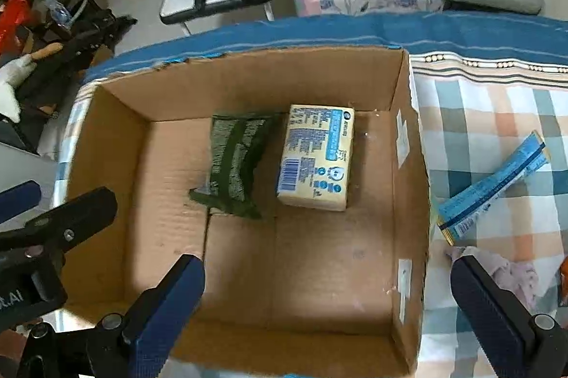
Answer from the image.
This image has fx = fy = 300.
Query: left or right: which way does the checked cloth at (545, 114) go to reach the dark green soft packet at (237, 162)?
Result: left
Query: which way does the long blue packet at (493, 185) move in the image to get to the checked cloth at (545, 114), up or down?
Result: up
Query: On the image's horizontal axis, does the yellow-and-blue tissue pack at (316, 156) fall left or right of the checked cloth at (545, 114)?
Result: left
Query: In the robot's view, is the yellow-and-blue tissue pack at (316, 156) narrower than 10 centimetres? Return a boolean.
Result: true
Query: in the photo, does the checked cloth at (545, 114) have to go down or up to get to the open cardboard box at (414, 183)?
Result: down
Query: I need the dark green soft packet at (237, 162) at the open cardboard box at (414, 183). Do I move it left or right in the picture?
Result: right
